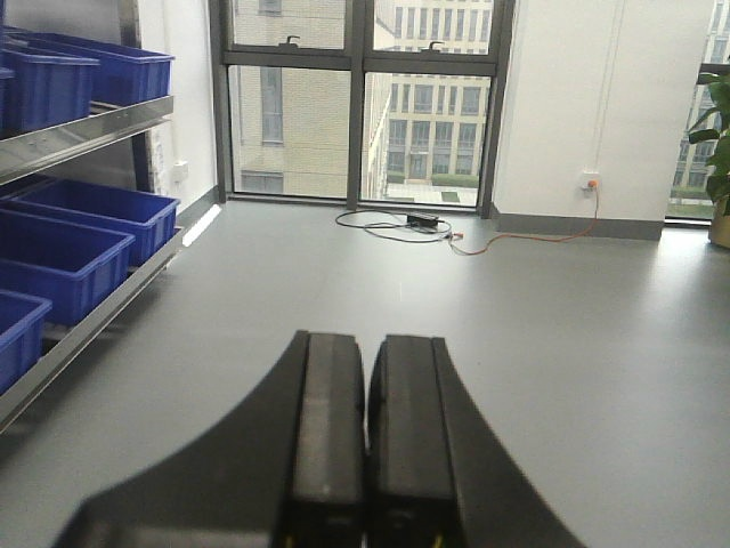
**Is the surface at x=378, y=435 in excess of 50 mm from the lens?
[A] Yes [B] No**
A

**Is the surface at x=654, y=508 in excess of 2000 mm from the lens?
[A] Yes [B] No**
B

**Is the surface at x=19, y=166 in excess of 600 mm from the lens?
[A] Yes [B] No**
A

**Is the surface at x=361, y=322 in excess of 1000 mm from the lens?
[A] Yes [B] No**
A

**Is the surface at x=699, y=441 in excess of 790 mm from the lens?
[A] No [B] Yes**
B

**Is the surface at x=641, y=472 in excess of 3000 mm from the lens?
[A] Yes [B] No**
B

